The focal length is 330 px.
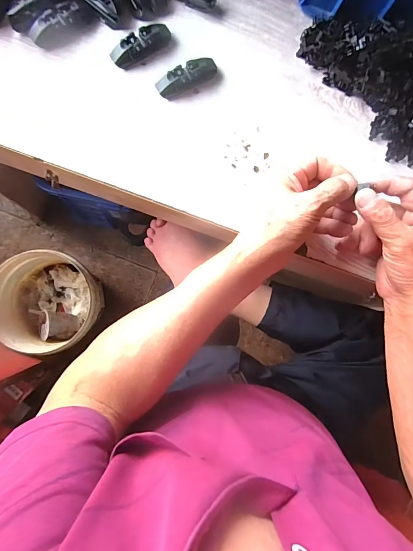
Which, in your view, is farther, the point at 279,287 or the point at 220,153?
the point at 279,287

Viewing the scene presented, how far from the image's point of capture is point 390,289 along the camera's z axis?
33.0 centimetres

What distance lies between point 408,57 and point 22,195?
84.6 cm

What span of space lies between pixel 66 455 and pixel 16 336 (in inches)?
29.66

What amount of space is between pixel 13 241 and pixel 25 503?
1.057 meters

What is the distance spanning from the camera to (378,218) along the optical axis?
0.970 feet

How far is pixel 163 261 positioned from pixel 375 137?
1.192 ft

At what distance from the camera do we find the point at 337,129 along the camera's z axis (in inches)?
15.37

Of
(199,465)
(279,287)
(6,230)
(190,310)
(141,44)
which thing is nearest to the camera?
(199,465)

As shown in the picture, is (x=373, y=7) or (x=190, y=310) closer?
(x=190, y=310)

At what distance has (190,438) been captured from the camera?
31.7cm

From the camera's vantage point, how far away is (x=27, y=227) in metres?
1.081

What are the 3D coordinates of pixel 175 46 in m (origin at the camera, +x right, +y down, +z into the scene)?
(-0.036, -0.262, 0.373)

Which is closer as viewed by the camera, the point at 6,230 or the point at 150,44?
the point at 150,44

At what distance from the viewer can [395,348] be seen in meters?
0.331

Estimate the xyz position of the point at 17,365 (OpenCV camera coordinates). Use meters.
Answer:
(-0.466, 0.221, 0.803)

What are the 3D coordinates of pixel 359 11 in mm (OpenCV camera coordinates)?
(174, -300, 370)

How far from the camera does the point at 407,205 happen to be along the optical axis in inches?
12.31

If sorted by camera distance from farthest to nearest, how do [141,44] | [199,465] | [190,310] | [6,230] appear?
[6,230] → [141,44] → [190,310] → [199,465]

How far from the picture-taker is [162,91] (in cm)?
36.0

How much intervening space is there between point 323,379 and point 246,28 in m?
0.507

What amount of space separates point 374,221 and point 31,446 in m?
0.346

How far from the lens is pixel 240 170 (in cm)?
37.1
